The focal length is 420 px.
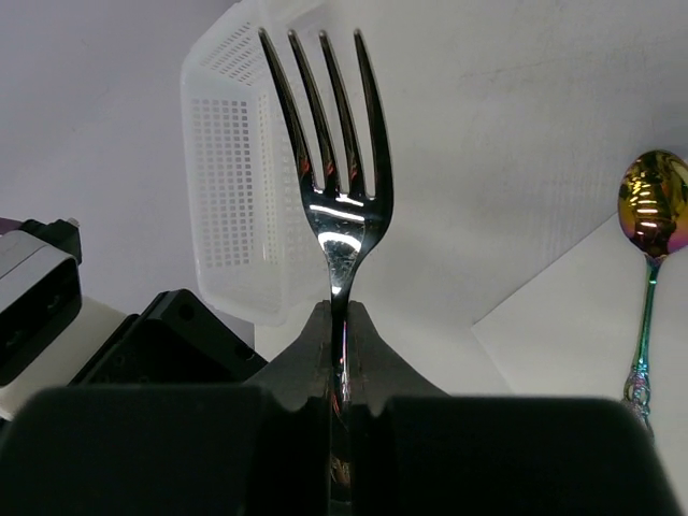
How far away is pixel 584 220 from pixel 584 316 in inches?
2.74

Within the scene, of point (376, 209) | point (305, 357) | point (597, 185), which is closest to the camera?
point (305, 357)

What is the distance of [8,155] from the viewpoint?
20.87 inches

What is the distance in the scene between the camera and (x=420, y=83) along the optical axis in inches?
15.57

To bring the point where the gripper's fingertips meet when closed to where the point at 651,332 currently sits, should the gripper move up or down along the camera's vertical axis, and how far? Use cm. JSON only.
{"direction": "down", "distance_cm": 2.8}

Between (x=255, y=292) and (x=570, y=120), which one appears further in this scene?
(x=255, y=292)

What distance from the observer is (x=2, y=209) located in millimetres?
536

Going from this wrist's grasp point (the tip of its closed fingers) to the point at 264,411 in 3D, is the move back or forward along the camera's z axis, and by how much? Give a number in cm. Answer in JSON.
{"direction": "back", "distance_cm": 11.2}

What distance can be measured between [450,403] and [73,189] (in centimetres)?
68.3

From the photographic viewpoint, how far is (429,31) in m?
0.382

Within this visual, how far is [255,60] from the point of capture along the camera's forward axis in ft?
1.833

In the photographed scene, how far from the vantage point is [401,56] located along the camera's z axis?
0.411 m

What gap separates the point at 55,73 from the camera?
54.4cm

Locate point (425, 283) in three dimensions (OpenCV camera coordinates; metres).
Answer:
(0.080, 0.019, 0.418)

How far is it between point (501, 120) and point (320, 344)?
0.301 m

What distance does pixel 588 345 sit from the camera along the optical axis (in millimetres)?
303

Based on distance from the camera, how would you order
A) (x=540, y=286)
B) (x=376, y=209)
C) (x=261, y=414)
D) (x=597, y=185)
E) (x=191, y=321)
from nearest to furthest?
(x=261, y=414)
(x=376, y=209)
(x=191, y=321)
(x=597, y=185)
(x=540, y=286)

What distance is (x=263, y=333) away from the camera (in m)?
0.712

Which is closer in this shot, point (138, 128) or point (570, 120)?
point (570, 120)

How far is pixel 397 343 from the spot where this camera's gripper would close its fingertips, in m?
0.323

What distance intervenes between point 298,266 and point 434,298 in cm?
14.5

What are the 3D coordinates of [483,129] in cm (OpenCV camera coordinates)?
(11.6, -11.3, 35.1)

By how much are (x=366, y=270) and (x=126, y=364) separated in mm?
337

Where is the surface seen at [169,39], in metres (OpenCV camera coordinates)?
(-0.264, -0.337, 0.624)

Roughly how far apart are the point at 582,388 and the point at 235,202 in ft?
1.738

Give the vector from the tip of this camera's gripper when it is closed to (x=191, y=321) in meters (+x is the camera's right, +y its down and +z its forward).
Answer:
(-0.068, 0.009, 0.040)

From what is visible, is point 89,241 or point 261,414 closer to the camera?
point 261,414
